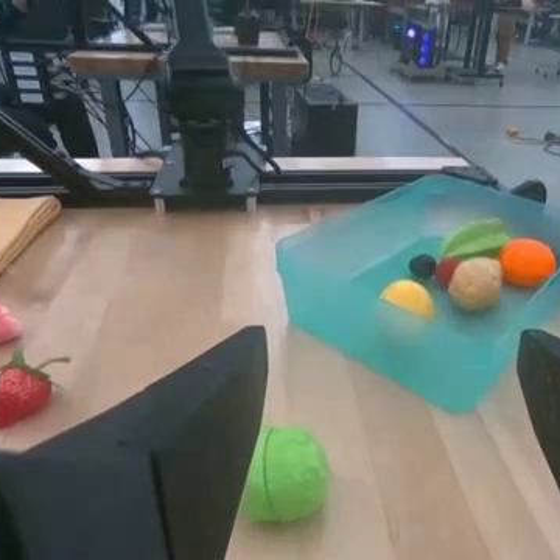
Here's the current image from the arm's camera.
At what distance from the camera does the green ball located at (285, 492) appear? Roughly is fine. 25 cm
left or right to line up w/ the green ball located at (285, 492)? left
